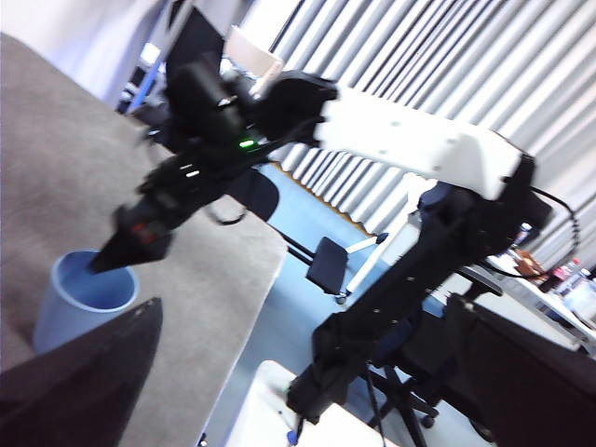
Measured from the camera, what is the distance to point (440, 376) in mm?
1557

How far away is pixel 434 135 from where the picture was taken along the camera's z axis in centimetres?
43.7

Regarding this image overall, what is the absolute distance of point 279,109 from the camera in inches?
15.86

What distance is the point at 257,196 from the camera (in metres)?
1.827

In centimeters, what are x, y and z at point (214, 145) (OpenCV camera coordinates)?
(-8.5, -7.3, 39.6)

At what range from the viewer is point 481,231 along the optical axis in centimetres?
47.1

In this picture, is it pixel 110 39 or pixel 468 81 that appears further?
pixel 468 81

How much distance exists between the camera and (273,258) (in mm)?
894

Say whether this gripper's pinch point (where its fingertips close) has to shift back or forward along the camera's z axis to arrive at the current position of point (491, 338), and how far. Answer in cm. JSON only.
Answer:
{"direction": "back", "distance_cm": 2.6}

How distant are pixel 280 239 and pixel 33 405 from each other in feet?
2.951

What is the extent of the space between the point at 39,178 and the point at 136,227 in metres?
0.353

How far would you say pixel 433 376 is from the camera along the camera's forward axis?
1573mm

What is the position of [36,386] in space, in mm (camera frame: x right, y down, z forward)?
(-51, 31, 80)

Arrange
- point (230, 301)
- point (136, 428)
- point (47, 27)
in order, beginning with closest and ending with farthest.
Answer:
point (136, 428) → point (230, 301) → point (47, 27)

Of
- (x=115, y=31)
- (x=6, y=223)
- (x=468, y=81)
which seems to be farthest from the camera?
(x=468, y=81)

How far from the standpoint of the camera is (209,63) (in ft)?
1.297

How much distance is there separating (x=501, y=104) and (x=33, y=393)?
3.543 meters

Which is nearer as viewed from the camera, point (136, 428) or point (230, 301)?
point (136, 428)

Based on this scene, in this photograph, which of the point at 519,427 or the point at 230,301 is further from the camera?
the point at 230,301

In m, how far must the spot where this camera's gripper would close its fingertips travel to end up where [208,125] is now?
0.291

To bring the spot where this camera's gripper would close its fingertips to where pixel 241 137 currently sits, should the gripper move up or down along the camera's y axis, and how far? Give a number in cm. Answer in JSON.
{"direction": "up", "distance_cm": 10.9}

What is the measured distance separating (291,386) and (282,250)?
1.223 feet

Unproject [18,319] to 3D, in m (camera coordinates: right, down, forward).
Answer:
(-0.317, 0.106, 0.469)

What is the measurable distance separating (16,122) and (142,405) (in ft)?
1.792

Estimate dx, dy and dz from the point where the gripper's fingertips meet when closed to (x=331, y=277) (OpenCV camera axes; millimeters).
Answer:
(113, 195, 1636)

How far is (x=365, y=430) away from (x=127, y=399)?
2.065 ft

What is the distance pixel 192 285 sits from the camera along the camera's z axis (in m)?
0.680
